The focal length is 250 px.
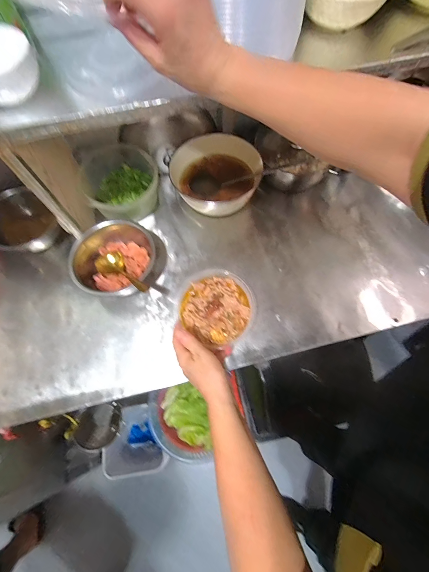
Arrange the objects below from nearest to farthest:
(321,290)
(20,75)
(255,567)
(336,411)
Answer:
(255,567) < (20,75) < (321,290) < (336,411)

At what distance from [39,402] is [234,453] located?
37.5 cm

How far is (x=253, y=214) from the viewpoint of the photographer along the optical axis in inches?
23.57

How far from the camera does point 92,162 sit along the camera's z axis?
1.938ft

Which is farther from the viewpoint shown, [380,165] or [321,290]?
[321,290]

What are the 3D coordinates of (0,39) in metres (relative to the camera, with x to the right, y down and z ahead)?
(-0.256, -0.294, 0.302)

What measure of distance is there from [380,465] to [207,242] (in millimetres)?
630

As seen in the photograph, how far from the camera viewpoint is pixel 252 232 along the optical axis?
579 millimetres

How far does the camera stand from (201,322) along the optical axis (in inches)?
17.51

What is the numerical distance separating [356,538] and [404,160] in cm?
35.1

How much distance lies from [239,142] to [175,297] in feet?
1.326

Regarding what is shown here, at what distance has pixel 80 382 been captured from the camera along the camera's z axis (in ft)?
1.562

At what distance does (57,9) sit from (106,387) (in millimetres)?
586

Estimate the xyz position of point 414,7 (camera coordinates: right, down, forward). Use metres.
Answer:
(0.304, -0.422, 0.385)

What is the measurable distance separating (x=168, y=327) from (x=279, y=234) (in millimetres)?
320

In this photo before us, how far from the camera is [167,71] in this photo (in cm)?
26.0

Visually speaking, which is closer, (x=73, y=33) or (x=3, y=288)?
(x=73, y=33)

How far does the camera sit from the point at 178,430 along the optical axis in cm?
90.0

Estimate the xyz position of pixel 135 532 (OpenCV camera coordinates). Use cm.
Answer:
(-30.4, 94.8, 97.5)

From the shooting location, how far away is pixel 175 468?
1.035 meters

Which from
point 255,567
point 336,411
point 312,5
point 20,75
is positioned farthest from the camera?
point 336,411

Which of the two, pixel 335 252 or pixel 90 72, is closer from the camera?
pixel 90 72

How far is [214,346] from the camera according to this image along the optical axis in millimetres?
440
